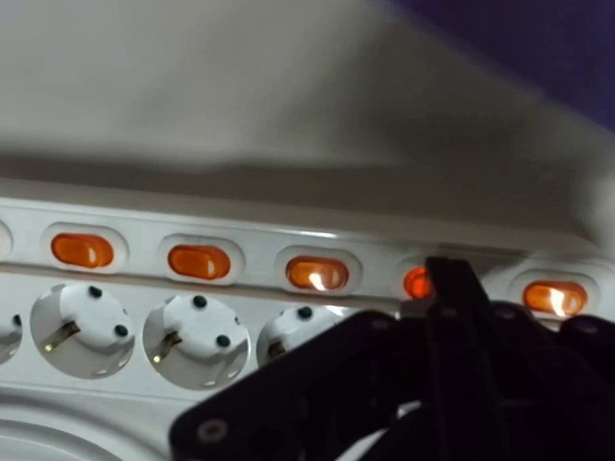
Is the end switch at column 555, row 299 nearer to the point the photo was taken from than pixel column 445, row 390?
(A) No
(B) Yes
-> A
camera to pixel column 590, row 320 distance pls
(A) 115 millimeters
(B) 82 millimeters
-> A
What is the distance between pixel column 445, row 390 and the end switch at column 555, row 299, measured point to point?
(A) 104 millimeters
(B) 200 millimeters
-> A
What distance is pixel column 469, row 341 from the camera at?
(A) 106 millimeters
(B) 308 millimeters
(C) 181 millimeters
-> A
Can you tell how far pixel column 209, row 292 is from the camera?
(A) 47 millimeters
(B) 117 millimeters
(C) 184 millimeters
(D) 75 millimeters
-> C
